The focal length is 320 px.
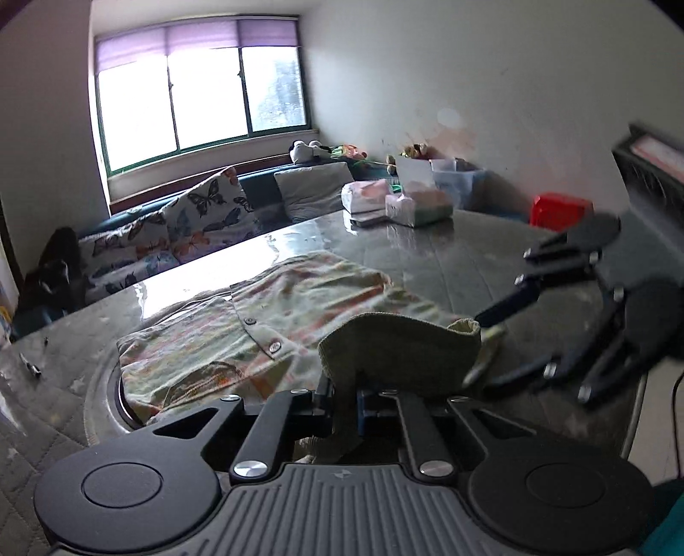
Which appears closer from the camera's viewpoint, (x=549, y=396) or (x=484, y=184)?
(x=549, y=396)

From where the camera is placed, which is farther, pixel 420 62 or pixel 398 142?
pixel 398 142

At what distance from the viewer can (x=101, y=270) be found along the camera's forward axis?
4.644 ft

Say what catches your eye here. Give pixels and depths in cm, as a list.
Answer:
- patterned shirt (257, 325): 34.1 cm

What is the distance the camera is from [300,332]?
12.78 inches

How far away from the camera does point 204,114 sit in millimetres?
2318

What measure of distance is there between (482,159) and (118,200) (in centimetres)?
254.5

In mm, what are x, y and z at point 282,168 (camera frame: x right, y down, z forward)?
(-460, -975, 2178)

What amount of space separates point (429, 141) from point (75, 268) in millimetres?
2450

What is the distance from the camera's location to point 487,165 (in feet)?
5.722

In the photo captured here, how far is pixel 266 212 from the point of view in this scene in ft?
6.816

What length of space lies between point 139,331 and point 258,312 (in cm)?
17.7

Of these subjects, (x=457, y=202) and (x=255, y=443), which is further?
(x=457, y=202)

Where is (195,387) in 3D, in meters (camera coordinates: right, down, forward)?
(-0.134, 0.077, 0.255)

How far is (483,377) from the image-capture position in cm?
23.1

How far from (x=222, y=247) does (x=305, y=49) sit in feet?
7.866

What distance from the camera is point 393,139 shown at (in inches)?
88.83

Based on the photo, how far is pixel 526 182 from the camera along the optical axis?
1.580 m
